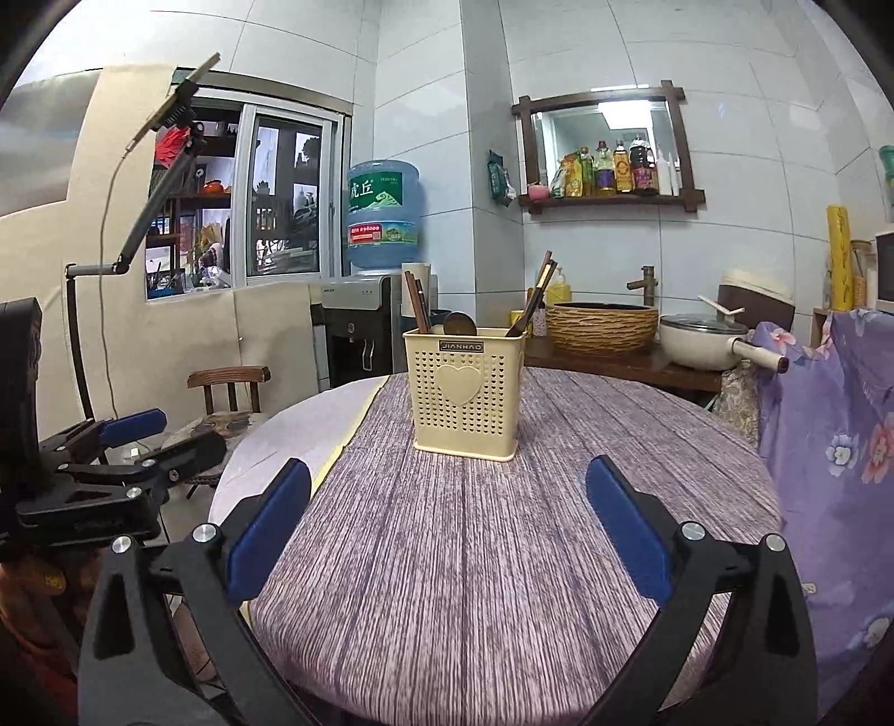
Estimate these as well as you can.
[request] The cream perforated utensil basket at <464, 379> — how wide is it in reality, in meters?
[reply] 0.13 meters
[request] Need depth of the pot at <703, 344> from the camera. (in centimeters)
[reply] 68 centimeters
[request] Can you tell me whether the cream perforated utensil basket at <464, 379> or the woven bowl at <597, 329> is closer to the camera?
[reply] The cream perforated utensil basket
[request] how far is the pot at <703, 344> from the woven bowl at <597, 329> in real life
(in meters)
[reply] 0.31 meters
